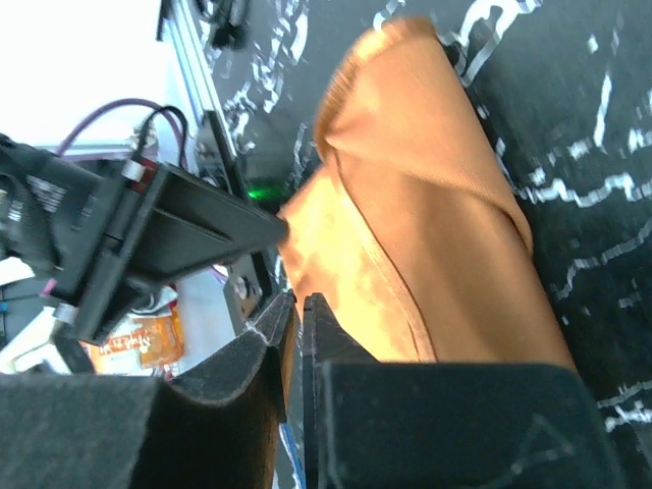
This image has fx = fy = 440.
Input: Does the cloth @ (406, 243) lie left or right of the jaws? Tell me briefly.
Output: Right, judging by the image.
Input: Project the fingertip-to-cloth @ (406, 243) vector onto the approach axis: how long is it? Roughly is fine. Tell me briefly.
Output: 3 cm along the approach axis.
